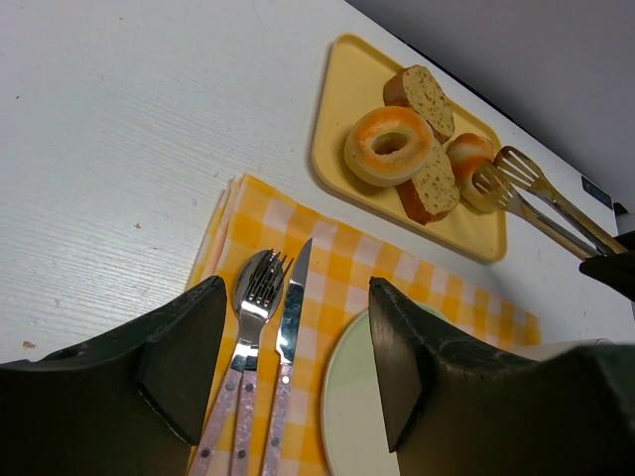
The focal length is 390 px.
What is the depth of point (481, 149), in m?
0.491
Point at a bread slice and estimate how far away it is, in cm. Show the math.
Pixel: (415, 89)
Edge pixels: (393, 77), (453, 119)
Size in the image = sqrt((453 - 393)^2 + (119 - 77)^2) = 73 px
True size: about 9.7 cm
Depth = focal length * true size / size in the image = 390 * 9.7 / 73 = 51.8 cm
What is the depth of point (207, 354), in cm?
12.2
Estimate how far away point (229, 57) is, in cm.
39.1
